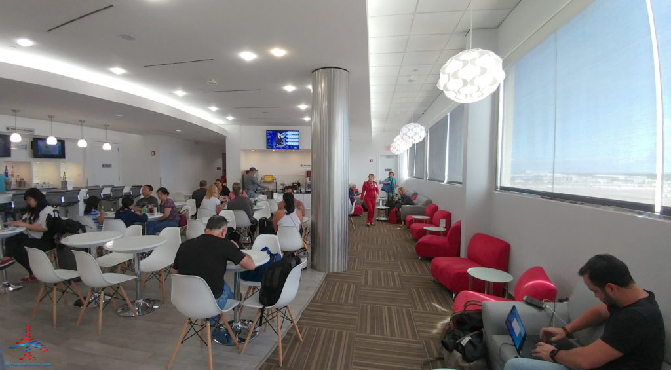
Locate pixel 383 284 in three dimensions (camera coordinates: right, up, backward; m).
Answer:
(0.72, -1.50, -4.33)

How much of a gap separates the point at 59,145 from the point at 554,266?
13308 mm

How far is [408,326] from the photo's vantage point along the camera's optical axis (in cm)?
317

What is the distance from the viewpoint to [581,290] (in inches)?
84.4

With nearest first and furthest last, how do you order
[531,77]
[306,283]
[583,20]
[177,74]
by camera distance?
1. [583,20]
2. [531,77]
3. [306,283]
4. [177,74]

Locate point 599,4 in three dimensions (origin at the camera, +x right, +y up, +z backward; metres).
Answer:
(2.22, 1.52, -2.43)

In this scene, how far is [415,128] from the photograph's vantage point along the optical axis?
6.97m

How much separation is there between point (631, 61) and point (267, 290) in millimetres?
3375

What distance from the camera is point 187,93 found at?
6.56m

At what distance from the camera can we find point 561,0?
2770 mm

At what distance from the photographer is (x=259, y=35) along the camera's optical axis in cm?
366

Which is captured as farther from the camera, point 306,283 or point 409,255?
point 409,255

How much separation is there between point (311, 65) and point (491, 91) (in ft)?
9.75

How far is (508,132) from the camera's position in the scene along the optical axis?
401 centimetres

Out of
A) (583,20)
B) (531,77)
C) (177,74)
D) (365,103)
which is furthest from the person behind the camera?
(365,103)

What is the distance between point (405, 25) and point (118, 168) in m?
12.4

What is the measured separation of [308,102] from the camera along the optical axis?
23.6ft

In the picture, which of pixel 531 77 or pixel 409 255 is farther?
pixel 409 255

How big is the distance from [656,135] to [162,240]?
464 centimetres

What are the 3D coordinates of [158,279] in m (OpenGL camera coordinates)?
(-2.52, -1.34, -4.11)

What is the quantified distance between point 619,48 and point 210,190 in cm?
623

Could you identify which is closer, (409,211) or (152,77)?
(152,77)

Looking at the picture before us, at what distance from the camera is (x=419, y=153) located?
11.4 m
